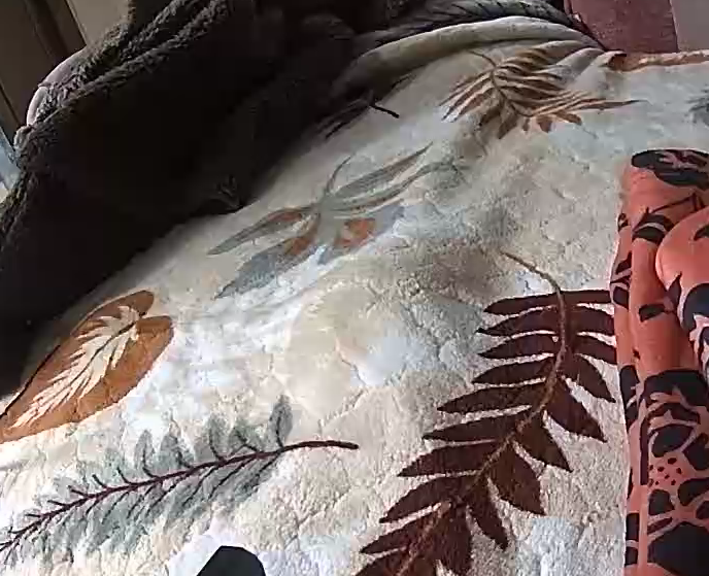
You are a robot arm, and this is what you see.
(1) depth from camera for point (x=413, y=530)
Answer in m.
Solution: 0.194
(2) Could you tell me how far apart point (x=86, y=366) and point (x=291, y=20) really are (m)?
Solution: 0.377
(3) Please tell me the depth of point (x=291, y=20) as seen from the camera. Answer in m.
Solution: 0.579
